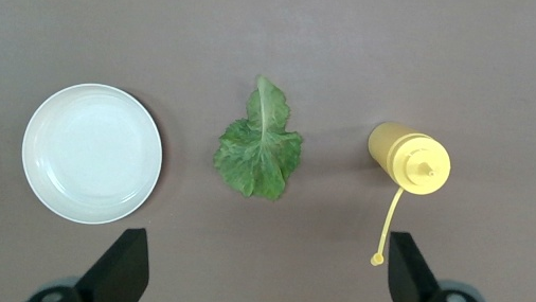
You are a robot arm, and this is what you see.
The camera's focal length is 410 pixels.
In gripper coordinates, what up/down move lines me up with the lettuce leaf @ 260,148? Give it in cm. down by 6.7
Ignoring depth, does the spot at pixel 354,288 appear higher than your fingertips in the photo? no
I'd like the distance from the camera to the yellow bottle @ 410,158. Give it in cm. 42.5
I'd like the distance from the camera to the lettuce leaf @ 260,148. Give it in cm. 57.8
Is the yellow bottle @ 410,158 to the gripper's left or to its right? right
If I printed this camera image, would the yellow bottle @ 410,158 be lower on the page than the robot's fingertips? no
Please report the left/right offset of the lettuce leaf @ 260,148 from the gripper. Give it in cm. left by 4.0
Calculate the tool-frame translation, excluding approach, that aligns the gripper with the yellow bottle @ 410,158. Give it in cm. right by 12.9, down by 3.8
